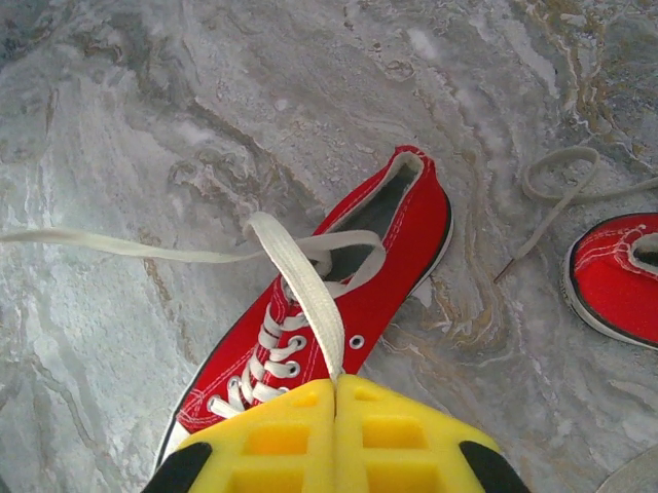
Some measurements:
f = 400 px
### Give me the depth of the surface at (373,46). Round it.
12 in.

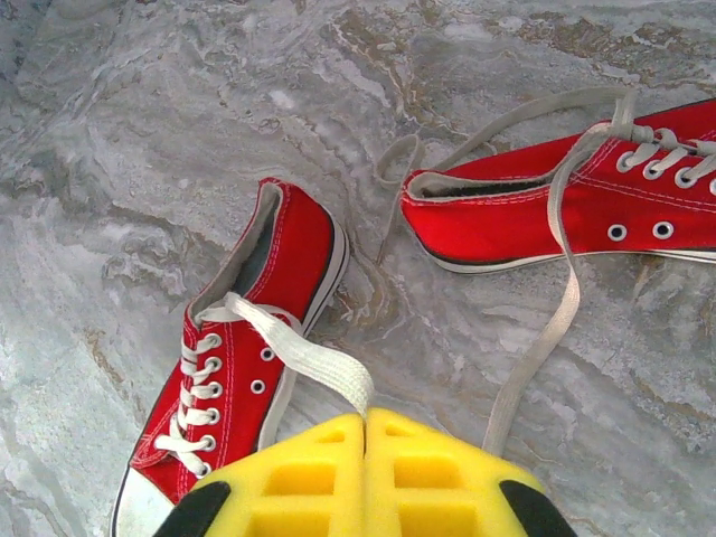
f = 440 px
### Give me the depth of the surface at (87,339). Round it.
15 in.

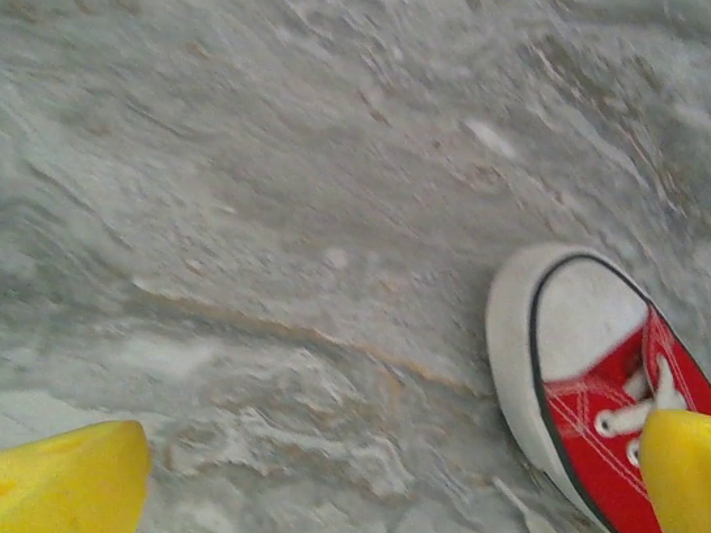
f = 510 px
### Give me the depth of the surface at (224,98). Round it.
10 in.

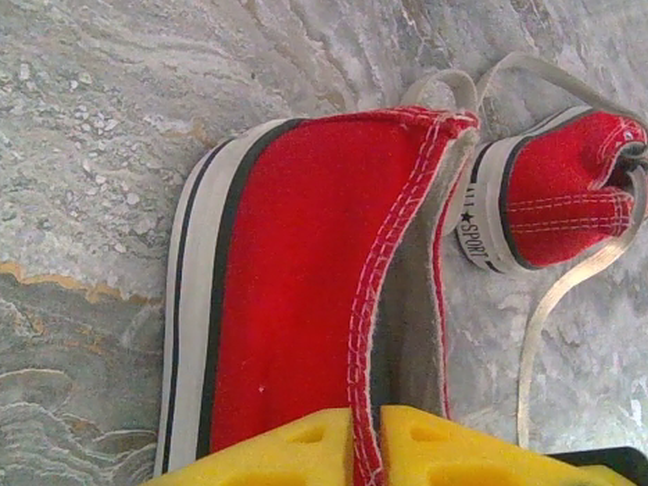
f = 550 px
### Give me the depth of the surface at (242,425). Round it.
5 in.

